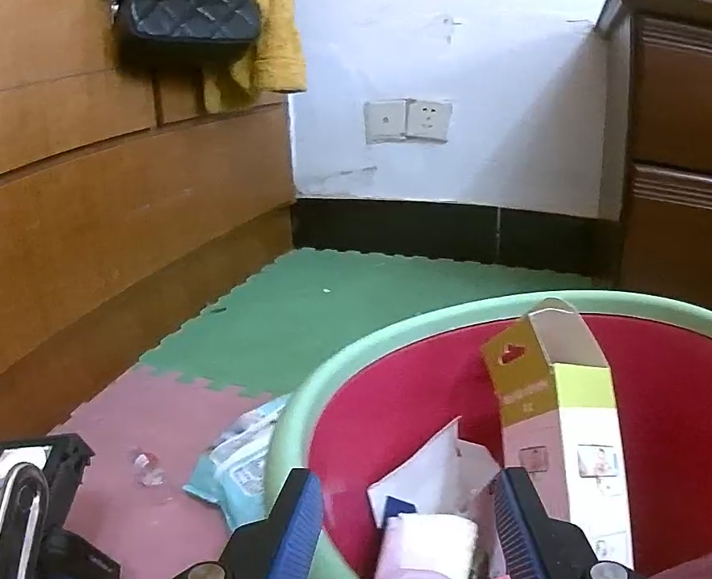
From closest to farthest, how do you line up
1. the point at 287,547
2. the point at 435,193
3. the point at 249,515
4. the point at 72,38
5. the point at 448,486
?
the point at 287,547 → the point at 448,486 → the point at 249,515 → the point at 72,38 → the point at 435,193

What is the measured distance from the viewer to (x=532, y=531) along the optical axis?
0.081m

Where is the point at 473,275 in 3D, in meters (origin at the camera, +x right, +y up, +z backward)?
(0.228, 0.030, -0.956)

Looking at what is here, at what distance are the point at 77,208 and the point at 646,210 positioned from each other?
72.0 centimetres

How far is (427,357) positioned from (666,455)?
14.8cm

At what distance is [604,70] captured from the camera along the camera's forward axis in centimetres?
78.1

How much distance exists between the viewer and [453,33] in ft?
2.845

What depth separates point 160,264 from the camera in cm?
74.3

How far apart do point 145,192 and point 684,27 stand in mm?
750

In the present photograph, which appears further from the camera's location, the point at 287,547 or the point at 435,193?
the point at 435,193

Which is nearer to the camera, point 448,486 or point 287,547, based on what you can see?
point 287,547

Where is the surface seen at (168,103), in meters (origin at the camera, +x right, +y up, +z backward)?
(-0.295, 0.295, -0.700)

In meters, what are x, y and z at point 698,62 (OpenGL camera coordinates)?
(0.384, 0.282, -0.434)

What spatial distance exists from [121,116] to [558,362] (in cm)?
65.5

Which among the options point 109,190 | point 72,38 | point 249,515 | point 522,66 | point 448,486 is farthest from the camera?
point 522,66

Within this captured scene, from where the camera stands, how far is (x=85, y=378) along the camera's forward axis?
0.640m

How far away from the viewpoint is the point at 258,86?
2.431 ft

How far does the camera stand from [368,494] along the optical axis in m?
0.239

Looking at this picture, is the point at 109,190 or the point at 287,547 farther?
the point at 109,190

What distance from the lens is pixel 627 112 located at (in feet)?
1.671

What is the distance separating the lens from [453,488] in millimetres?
262

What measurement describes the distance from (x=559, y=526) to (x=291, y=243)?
1122 mm

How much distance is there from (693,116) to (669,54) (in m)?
0.080
